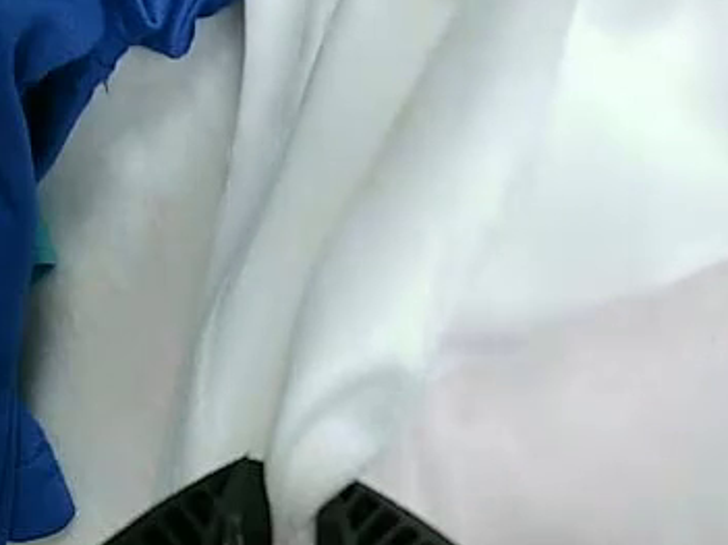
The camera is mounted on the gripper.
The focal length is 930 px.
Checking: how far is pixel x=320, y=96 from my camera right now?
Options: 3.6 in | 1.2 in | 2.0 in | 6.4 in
6.4 in
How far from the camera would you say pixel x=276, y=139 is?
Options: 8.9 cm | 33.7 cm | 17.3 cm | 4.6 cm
17.3 cm
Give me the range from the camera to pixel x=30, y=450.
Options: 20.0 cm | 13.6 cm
20.0 cm
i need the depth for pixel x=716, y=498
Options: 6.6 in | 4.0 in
6.6 in
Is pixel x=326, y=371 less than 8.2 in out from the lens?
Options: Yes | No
Yes
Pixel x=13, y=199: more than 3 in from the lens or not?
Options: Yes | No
Yes
